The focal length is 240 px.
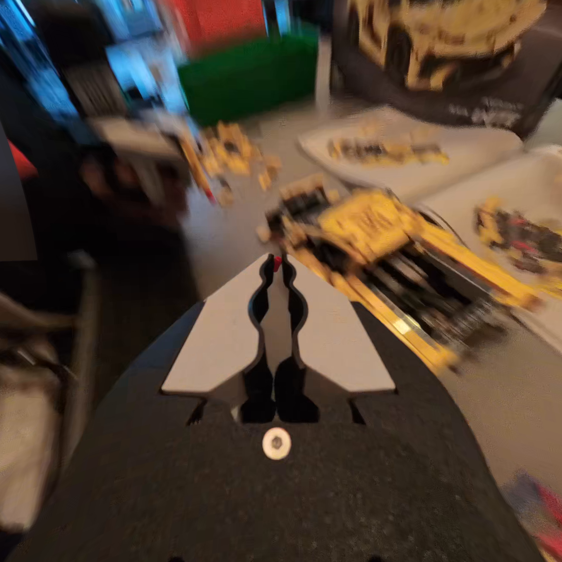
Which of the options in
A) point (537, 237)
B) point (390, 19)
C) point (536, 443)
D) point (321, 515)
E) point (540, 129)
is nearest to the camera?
point (321, 515)

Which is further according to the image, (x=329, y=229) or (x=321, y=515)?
(x=329, y=229)

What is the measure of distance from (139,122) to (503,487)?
1.233 feet

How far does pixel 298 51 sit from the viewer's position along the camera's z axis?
0.461 meters

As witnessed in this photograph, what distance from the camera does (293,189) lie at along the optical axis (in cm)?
29.9

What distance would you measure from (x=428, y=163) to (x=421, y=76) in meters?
0.205

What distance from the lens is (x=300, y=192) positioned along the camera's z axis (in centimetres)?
29.9

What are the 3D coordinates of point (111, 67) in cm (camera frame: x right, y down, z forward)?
(-16.0, -20.1, 22.2)

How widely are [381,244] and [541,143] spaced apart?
352 millimetres

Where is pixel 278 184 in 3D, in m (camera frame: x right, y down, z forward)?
(-0.003, -0.149, 0.364)

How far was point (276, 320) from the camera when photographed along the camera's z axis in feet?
0.754

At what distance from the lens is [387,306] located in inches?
6.96

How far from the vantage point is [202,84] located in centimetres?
44.5

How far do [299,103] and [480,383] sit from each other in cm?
60.8

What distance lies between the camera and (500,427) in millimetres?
161

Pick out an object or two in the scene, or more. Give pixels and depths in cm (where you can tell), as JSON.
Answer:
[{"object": "small red pin", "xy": [277, 263]}, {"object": "green bin", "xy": [249, 79], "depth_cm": 46.5}]

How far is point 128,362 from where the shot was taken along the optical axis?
0.198 metres

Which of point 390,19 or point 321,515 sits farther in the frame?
point 390,19
